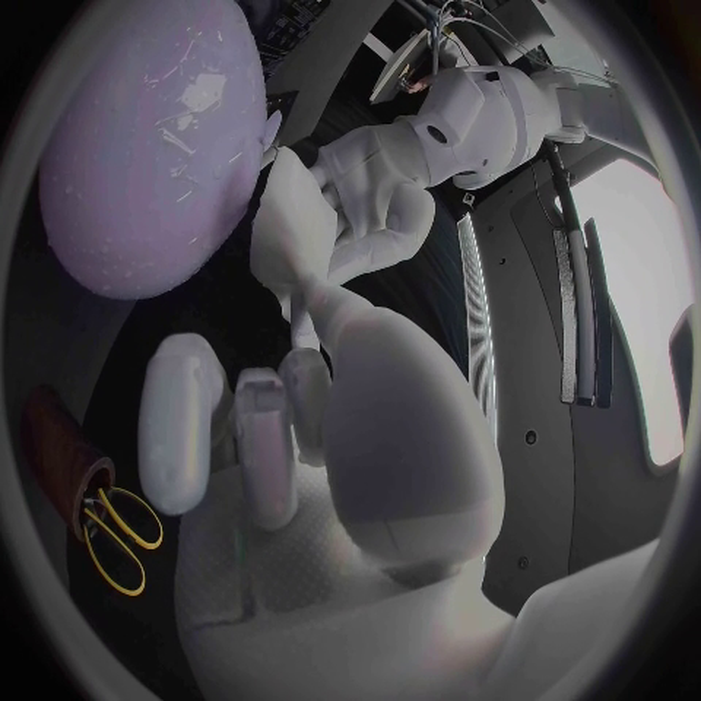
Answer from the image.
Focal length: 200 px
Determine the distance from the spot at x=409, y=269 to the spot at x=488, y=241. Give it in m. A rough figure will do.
~1.6 meters.
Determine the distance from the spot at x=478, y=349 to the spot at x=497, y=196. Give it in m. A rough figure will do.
~2.0 meters.
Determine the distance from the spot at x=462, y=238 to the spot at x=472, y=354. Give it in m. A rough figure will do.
~1.6 meters.
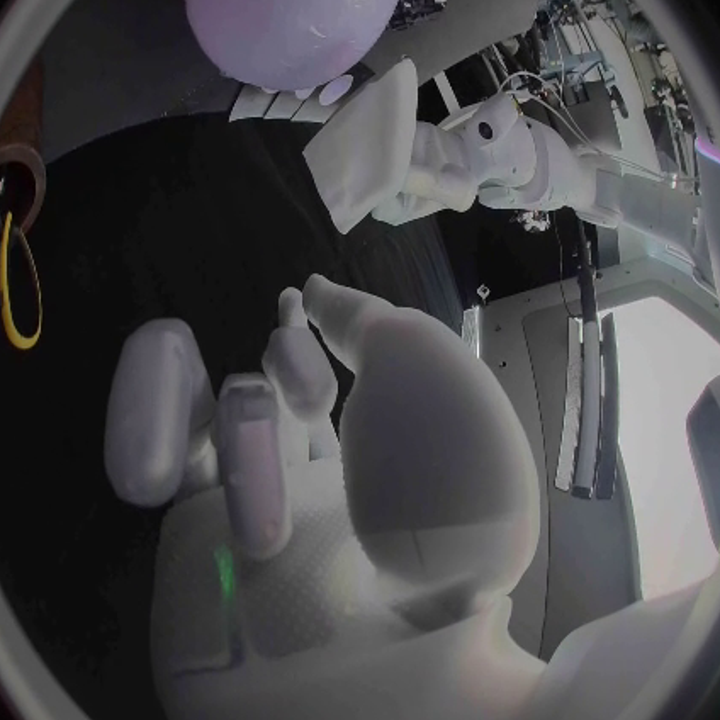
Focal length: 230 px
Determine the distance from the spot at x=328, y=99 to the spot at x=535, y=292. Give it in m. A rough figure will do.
~3.2 meters.
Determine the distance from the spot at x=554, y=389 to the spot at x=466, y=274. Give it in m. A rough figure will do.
~1.8 meters.
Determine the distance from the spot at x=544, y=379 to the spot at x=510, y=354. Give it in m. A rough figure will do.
~0.5 meters.
